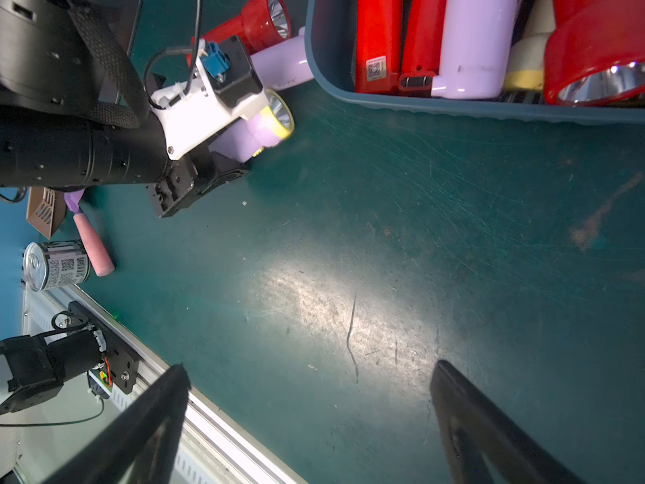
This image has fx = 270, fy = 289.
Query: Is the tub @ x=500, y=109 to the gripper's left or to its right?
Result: right
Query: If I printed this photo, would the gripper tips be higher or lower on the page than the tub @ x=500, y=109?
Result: lower
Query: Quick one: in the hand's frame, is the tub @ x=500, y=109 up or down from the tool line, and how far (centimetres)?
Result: up by 7.8 centimetres
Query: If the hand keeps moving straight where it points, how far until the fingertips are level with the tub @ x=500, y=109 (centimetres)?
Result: 10.8 centimetres
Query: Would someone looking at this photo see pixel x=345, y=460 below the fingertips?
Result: yes
